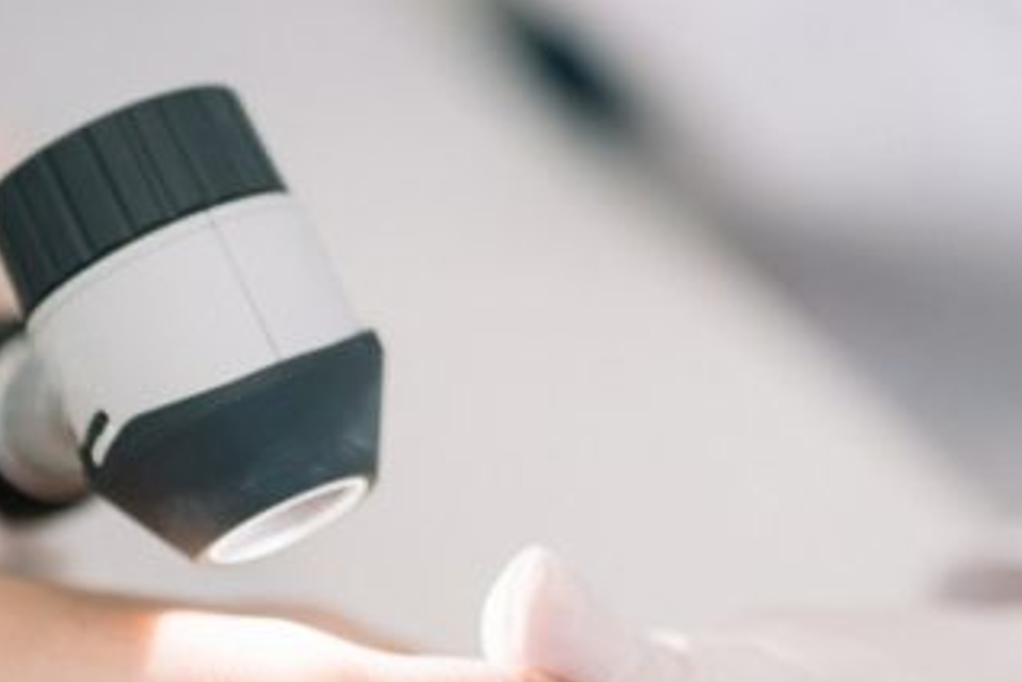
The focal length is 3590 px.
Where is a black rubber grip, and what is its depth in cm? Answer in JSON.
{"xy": [123, 184], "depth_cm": 46.0}
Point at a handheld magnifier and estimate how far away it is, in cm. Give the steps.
Position in the image: (171, 341)
Opposite edges: (84, 126), (257, 555)
Span in pixels = √((257 − 84)² + (555 − 126)²) = 463 px
Actual span ≈ 6.0 cm
Depth = focal length × actual span ÷ span in pixels = 3590 × 6.0 ÷ 463 = 46.5 cm
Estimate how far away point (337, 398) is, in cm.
46.5
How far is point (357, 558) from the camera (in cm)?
62.3
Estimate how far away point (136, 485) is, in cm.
46.5
